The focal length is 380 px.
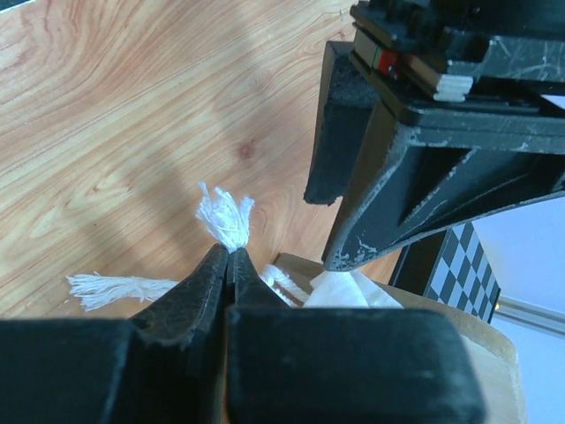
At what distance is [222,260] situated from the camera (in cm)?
12.9

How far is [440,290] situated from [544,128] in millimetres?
373

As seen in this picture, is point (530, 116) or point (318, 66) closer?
point (530, 116)

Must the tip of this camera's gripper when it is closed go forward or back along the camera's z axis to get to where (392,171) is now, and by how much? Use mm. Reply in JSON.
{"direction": "back", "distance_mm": 27}

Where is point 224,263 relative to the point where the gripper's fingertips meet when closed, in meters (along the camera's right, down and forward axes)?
(0.002, 0.000, -0.022)

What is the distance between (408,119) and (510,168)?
5.5 cm

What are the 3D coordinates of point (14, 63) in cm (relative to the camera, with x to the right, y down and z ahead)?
(-10.8, -6.0, 14.1)

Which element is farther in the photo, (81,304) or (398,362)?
(81,304)

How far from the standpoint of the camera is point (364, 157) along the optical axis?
0.427 ft

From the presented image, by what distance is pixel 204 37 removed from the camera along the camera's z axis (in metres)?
0.206

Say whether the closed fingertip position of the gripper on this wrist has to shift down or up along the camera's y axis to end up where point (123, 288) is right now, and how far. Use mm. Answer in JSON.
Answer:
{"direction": "down", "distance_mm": 24}

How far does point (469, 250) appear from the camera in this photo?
1.661 ft

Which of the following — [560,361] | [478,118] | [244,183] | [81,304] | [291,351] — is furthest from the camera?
[560,361]

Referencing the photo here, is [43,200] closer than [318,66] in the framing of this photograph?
Yes

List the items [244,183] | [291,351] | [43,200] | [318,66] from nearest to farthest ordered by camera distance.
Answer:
1. [291,351]
2. [43,200]
3. [244,183]
4. [318,66]

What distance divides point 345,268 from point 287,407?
0.138 m

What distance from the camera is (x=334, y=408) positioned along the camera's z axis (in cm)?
3.0

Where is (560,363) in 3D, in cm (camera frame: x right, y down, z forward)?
(44.6, 24.4, 65.8)

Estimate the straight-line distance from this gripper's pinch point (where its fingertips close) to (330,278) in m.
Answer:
0.076

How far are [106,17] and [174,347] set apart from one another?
0.572 ft

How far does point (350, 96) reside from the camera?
6.70 inches

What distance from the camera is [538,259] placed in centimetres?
64.0

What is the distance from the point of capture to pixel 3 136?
142 mm

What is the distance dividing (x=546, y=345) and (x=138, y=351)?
0.819m

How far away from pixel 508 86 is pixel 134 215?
0.549 ft

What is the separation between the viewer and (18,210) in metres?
0.151

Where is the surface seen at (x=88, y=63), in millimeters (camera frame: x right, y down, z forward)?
(-88, -68, 163)
